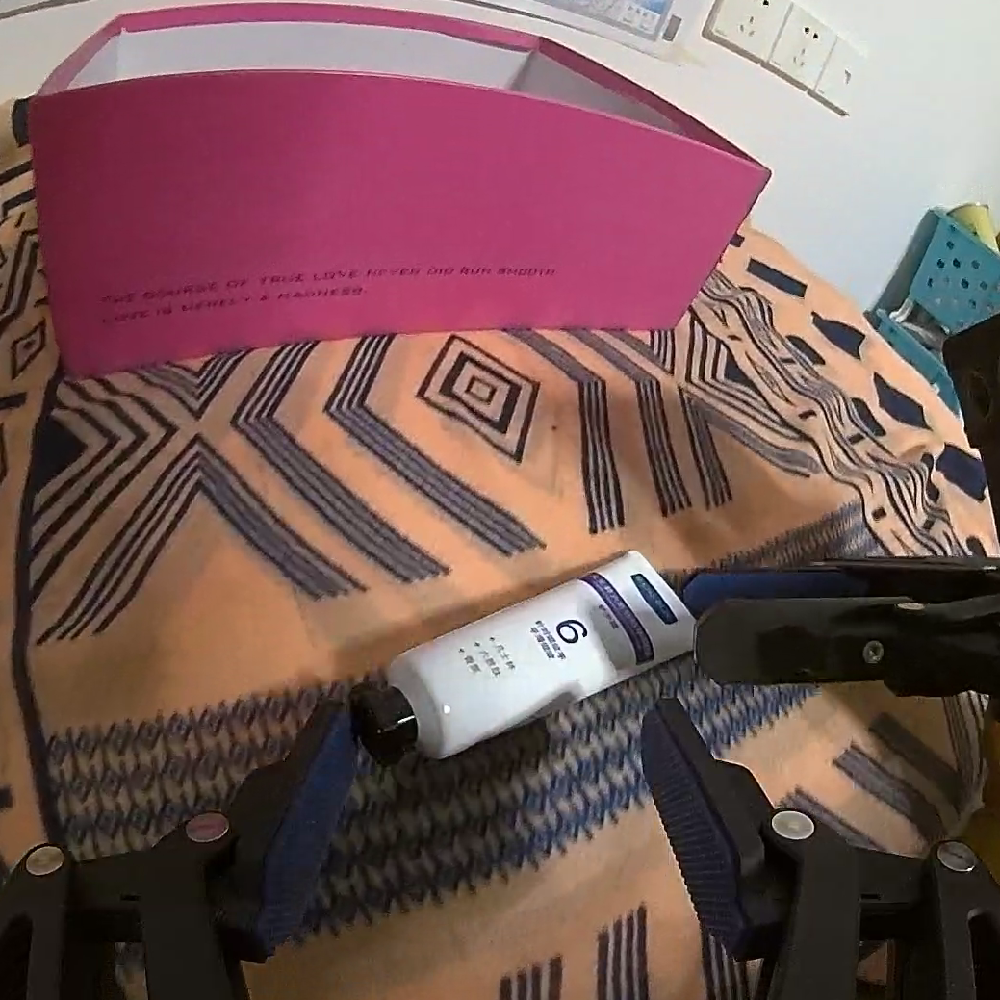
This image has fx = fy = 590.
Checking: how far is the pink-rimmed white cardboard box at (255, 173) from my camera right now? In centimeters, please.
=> Roughly 13.9 centimeters.
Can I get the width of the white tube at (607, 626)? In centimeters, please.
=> Roughly 2.5 centimeters.
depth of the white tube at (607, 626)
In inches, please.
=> Roughly 5.7 inches.
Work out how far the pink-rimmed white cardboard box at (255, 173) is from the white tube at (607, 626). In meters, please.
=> Roughly 0.165 meters.
